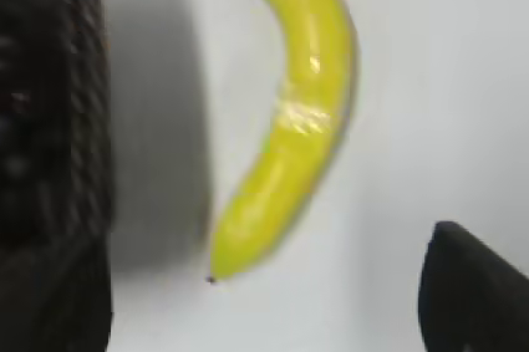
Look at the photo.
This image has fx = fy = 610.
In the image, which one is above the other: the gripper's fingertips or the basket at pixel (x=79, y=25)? the basket at pixel (x=79, y=25)
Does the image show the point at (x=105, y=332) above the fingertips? no
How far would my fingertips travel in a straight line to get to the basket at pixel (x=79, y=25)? 16.4 centimeters
